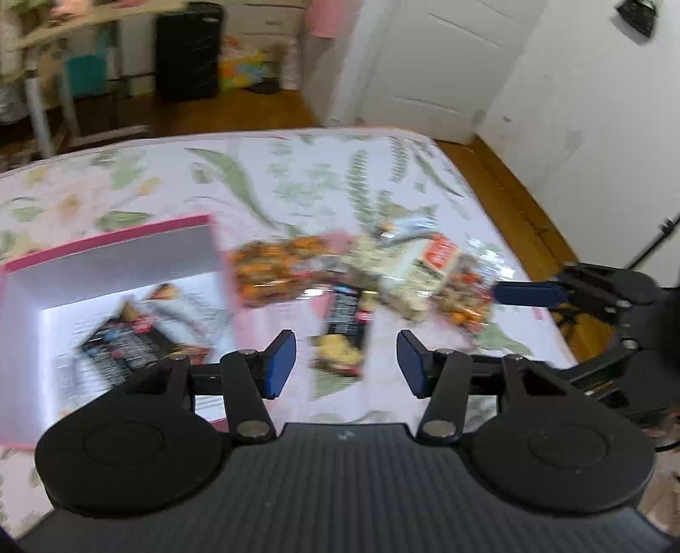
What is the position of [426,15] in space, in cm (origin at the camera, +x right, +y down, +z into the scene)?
(36.7, -110.9, 105.9)

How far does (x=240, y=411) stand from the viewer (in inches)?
2.67

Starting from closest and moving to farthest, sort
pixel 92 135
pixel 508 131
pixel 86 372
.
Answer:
pixel 86 372, pixel 92 135, pixel 508 131

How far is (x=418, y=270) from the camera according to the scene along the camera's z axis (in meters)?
0.432

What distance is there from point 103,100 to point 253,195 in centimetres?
128.2

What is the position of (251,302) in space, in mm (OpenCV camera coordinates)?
(-112, 45, 371)

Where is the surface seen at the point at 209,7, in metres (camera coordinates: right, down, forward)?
(-0.631, -1.203, 1.017)

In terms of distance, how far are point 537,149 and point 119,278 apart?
182.5 cm

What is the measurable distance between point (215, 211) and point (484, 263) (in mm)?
442

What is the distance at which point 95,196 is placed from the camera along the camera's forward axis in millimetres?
403

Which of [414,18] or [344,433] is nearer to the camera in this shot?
[344,433]

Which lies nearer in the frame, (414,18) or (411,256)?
(411,256)

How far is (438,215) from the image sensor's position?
1.882 feet

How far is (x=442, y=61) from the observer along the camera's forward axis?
50.85 inches

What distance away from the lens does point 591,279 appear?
0.581 feet

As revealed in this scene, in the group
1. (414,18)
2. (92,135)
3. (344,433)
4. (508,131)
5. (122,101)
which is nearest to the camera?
(344,433)

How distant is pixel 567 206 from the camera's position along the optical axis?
132.0cm

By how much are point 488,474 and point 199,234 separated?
33.4cm

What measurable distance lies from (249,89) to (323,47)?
19.70 inches

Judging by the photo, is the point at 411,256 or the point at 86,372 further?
the point at 411,256

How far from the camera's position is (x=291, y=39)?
1456 millimetres

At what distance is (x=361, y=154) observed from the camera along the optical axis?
62.9cm

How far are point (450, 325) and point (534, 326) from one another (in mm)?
193
